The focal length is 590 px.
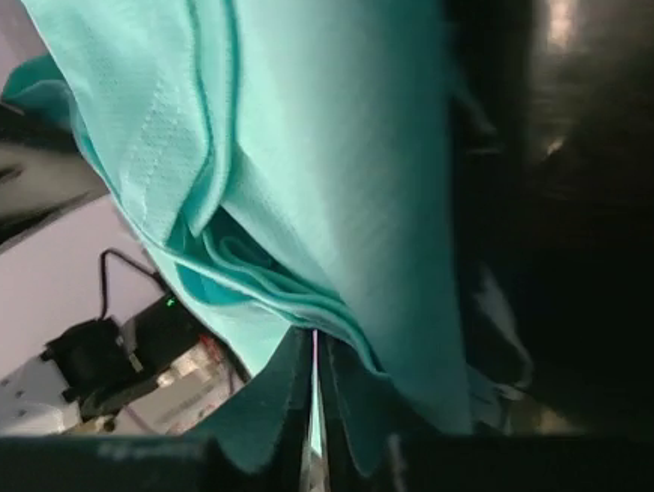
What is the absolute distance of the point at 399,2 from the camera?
0.08 metres

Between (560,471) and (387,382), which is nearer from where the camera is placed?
(560,471)

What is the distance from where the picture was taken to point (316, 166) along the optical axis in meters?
0.10

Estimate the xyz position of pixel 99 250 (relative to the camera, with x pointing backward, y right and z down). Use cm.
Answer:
(-87.4, -33.9, 0.7)

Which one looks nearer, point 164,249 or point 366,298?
point 366,298

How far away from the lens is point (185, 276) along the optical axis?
0.16 metres

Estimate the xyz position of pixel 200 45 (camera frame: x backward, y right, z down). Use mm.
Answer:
(-110, -24, -37)

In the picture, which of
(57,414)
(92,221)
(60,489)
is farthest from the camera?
(92,221)

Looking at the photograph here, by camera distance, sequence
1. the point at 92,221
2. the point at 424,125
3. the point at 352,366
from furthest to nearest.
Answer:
the point at 92,221
the point at 352,366
the point at 424,125

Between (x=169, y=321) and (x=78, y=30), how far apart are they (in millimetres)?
478

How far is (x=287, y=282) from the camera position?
0.452 ft

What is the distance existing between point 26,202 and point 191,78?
0.492 feet

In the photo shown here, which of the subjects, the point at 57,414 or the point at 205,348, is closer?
the point at 57,414

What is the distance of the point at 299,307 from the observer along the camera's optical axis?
0.13m

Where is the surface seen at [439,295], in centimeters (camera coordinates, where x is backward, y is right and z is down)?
(-10.1, 1.9, 0.8)

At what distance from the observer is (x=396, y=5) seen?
3.04 inches

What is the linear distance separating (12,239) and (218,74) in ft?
0.56

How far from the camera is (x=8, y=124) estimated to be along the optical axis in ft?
0.70

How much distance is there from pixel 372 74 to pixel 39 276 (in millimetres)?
863

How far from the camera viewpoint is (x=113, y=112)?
5.67 inches

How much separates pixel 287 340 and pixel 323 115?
0.177 feet

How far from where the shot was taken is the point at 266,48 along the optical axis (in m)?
0.09
